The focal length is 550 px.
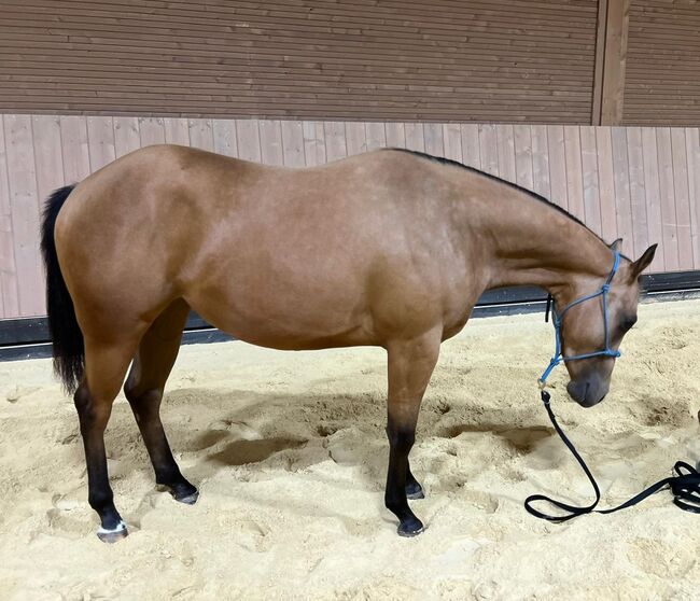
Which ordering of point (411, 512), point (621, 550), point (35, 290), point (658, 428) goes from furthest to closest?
point (35, 290) > point (658, 428) > point (411, 512) > point (621, 550)

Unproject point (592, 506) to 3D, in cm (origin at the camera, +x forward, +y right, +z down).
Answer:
(190, 83, 71)

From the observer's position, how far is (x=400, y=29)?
604cm

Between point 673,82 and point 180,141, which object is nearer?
point 180,141

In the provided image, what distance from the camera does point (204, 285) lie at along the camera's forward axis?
6.31 ft

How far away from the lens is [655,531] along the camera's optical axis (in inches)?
66.9

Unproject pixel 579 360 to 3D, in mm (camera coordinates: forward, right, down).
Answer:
(2090, 870, 226)

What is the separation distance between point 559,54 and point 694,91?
219 cm

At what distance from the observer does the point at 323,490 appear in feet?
7.23

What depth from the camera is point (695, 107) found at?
743cm

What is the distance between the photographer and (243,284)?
1.90 meters

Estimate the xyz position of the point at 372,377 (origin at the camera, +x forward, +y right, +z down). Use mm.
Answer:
(3443, 138, 480)

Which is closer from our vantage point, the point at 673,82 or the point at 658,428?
the point at 658,428

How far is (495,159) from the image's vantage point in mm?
5188

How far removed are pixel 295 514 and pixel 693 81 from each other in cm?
801

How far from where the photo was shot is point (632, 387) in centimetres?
306

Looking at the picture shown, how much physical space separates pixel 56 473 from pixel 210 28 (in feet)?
15.1

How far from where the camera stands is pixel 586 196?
5348 millimetres

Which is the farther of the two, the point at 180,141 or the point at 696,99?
the point at 696,99

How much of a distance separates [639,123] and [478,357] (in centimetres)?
519

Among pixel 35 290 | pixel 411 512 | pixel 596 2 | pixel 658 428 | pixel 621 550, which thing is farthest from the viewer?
pixel 596 2

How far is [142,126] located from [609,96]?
17.9 feet

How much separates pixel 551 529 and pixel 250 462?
130 cm
